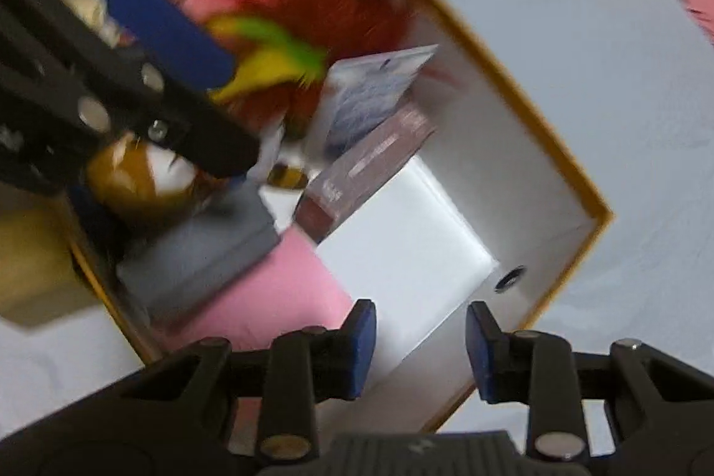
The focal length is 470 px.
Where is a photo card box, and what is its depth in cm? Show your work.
Pixel: (364, 168)
Opposite edges: (299, 227), (424, 113)
Size in the image = sqrt((424 - 299)**2 + (227 - 113)**2) = 169 px
True size ~ 10.2 cm
Depth = focal length * true size / size in the image = 470 * 10.2 / 169 = 28.4 cm
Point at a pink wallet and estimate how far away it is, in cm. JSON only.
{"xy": [270, 298], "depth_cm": 24.0}
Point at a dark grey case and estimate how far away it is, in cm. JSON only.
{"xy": [202, 254], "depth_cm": 18.9}
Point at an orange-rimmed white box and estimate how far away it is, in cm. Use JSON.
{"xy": [515, 134], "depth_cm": 25.8}
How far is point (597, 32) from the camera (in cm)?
53.0
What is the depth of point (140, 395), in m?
0.067
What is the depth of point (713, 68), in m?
0.678
